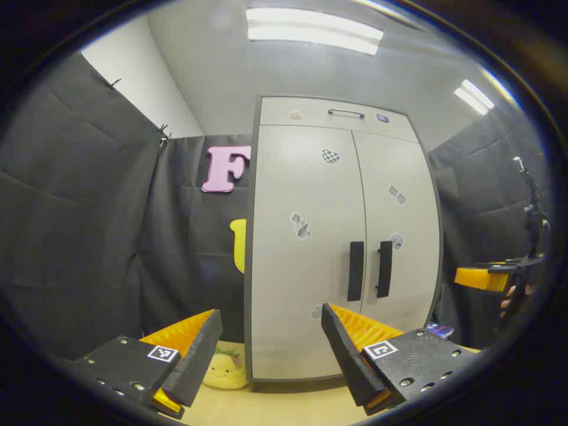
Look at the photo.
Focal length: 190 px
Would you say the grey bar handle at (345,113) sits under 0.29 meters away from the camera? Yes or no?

no

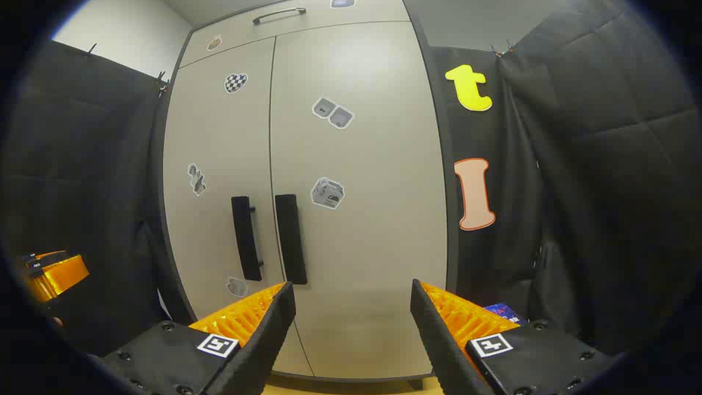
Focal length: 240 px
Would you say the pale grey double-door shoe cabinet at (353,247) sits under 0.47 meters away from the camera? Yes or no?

yes

